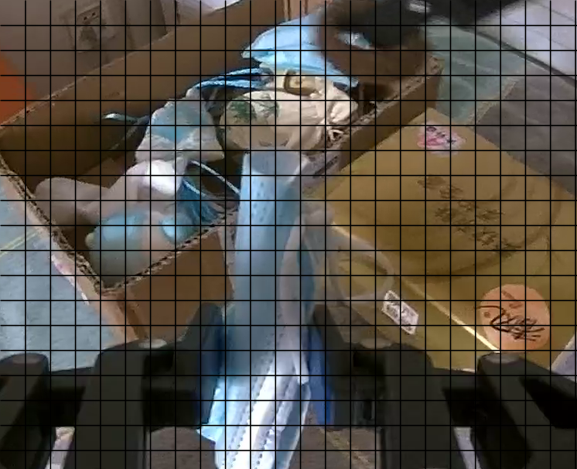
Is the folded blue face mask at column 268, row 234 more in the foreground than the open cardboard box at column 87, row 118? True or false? true
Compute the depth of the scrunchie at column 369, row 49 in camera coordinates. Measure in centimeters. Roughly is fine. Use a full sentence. The image puts the scrunchie at column 369, row 49 at a depth of 18 cm.
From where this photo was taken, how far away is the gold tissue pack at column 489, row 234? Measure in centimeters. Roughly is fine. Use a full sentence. The gold tissue pack at column 489, row 234 is at a depth of 24 cm.
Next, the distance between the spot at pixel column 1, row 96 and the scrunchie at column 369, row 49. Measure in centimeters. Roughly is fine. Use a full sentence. As the crow flies, the spot at pixel column 1, row 96 to the scrunchie at column 369, row 49 is 48 cm.
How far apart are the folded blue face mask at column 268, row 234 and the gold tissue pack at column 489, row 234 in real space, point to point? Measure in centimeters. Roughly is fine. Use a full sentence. A string stretched from the folded blue face mask at column 268, row 234 to the gold tissue pack at column 489, row 234 would measure 14 cm.
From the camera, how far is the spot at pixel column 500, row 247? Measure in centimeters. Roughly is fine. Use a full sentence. The depth of the spot at pixel column 500, row 247 is 23 cm.
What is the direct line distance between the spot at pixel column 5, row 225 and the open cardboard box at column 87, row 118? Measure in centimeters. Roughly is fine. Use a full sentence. The distance from the spot at pixel column 5, row 225 to the open cardboard box at column 87, row 118 is 9 cm.
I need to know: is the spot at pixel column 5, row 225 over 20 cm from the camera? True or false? true
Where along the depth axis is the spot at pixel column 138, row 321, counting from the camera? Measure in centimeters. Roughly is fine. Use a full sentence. The camera sees the spot at pixel column 138, row 321 at a depth of 25 cm.
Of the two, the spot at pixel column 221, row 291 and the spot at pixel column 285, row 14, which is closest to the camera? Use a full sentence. Checking the spot at pixel column 221, row 291 against the spot at pixel column 285, row 14, the one with less depth is the spot at pixel column 221, row 291.
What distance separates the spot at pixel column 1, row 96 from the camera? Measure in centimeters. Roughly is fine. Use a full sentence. The distance between the camera and the spot at pixel column 1, row 96 comes out to 52 cm.
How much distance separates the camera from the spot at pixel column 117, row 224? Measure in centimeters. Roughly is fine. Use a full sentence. The spot at pixel column 117, row 224 appears at a camera distance of 25 cm.
